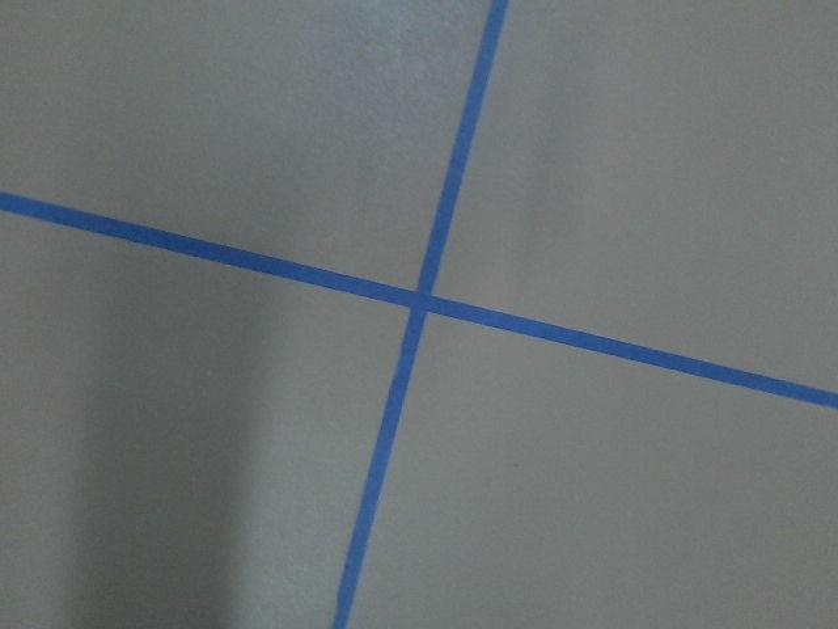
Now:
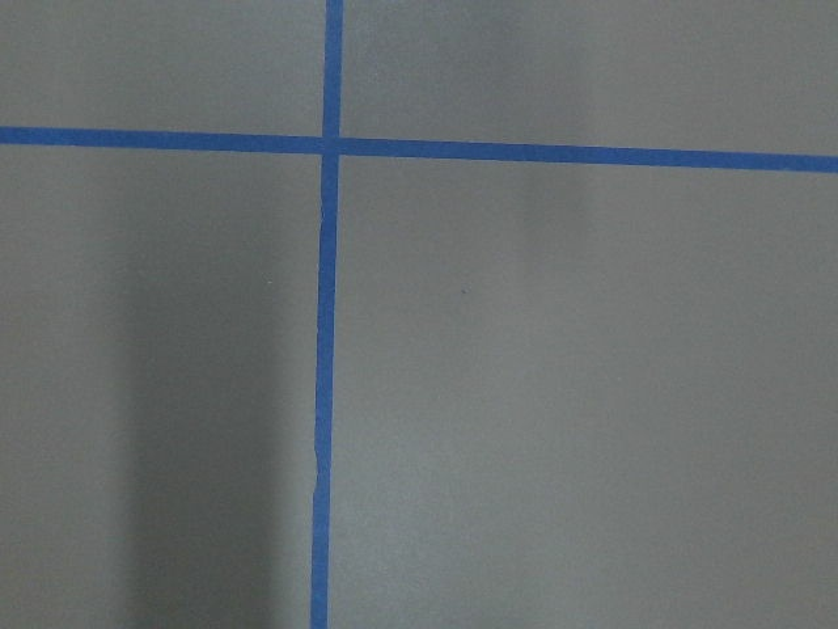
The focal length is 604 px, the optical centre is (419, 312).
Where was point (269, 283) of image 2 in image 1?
[329, 423]
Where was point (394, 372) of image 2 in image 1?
[434, 534]
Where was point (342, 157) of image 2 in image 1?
[429, 314]
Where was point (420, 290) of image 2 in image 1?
[476, 457]
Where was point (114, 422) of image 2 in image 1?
[138, 537]
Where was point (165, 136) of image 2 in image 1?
[259, 258]
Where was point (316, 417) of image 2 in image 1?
[347, 565]
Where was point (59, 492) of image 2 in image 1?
[62, 600]
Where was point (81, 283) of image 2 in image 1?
[137, 388]
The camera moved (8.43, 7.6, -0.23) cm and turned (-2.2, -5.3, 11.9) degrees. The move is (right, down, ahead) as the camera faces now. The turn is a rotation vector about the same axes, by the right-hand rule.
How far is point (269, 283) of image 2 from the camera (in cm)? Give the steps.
Same point in image 1: (329, 423)
Lens distortion: small
With the camera's turn undone = (329, 423) rotated by (2.2, 5.3, -11.9) degrees = (408, 409)
Shift in x = 408 - 269 = 139 px
Pixels from centre = 408 - 419 = -11 px
Depth = (focal length * move right - pixels from centre * move ahead) / shift = (604 * 8.43 - (-11) * (-0.23)) / 139 = (5091.72 - 2.53) / 139 = 5089.19 / 139 = 36.6 cm
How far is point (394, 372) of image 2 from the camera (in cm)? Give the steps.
Same point in image 1: (434, 534)
Lens distortion: small
With the camera's turn undone = (434, 534) rotated by (2.2, 5.3, -11.9) degrees = (532, 497)
Shift in x = 532 - 394 = 138 px
Pixels from centre = 532 - 419 = 113 px
Depth = (focal length * move right - pixels from centre * move ahead) / shift = (604 * 8.43 - 113 * (-0.23)) / 138 = (5091.72 - (-25.99)) / 138 = 5117.71 / 138 = 37.1 cm
